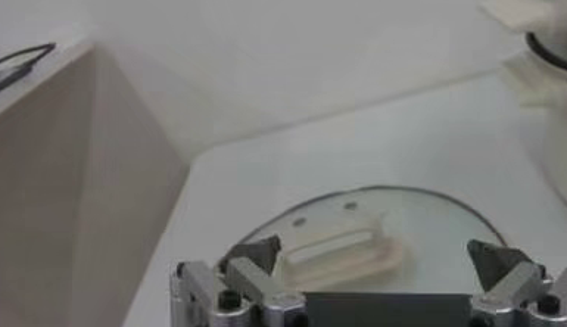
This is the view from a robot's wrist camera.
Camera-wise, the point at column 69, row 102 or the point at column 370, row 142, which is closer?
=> Of the point at column 69, row 102 and the point at column 370, row 142, the lower depth value goes to the point at column 370, row 142.
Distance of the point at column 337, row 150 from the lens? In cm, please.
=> The distance between the camera and the point at column 337, row 150 comes out to 61.8 cm.
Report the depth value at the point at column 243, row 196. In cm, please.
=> In camera coordinates, the point at column 243, row 196 has a depth of 59.5 cm.
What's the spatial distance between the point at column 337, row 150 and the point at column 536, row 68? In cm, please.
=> The actual distance between the point at column 337, row 150 and the point at column 536, row 68 is close to 30.2 cm.
